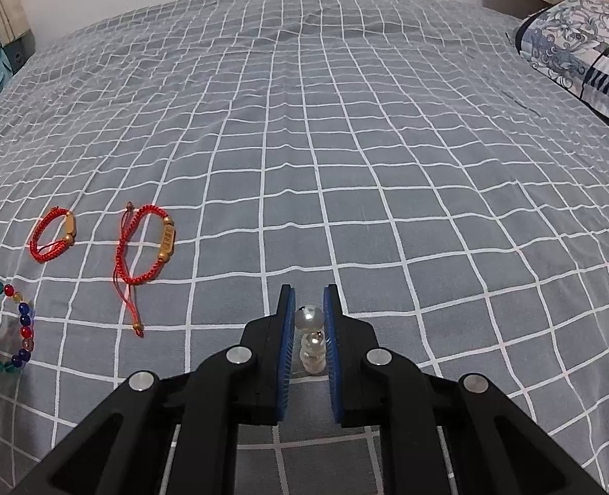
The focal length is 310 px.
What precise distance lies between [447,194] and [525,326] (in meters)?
0.130

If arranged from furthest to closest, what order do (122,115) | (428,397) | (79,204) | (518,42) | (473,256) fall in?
(518,42), (122,115), (79,204), (473,256), (428,397)

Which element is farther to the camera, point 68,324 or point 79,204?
point 79,204

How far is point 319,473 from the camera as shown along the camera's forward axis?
5.16 inches

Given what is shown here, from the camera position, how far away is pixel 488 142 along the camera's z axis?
0.301 m

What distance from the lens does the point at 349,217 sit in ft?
0.766

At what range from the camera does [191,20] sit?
2.093 feet

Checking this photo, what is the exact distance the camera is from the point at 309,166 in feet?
0.909

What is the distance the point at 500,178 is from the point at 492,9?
0.942 metres

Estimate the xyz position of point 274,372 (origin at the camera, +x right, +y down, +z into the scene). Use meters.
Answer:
(-0.007, 0.031, 0.073)

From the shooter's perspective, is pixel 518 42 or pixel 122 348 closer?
pixel 122 348

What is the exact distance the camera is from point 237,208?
0.799 ft

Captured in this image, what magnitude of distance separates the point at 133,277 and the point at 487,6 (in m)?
1.282

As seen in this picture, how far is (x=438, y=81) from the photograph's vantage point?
0.431 metres

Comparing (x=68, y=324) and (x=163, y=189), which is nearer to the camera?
(x=68, y=324)

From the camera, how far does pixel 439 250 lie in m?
0.211

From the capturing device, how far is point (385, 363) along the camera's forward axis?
7.2 cm

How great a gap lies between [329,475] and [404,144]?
29.8cm

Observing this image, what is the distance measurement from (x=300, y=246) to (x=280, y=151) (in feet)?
0.394

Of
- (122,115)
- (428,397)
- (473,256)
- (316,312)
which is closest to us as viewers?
(428,397)

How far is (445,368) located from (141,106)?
19.74 inches

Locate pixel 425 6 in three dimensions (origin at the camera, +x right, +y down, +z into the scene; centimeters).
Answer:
(35.2, -69.1, 66.2)

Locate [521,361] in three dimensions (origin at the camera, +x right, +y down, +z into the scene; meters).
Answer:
(0.138, 0.078, 0.158)
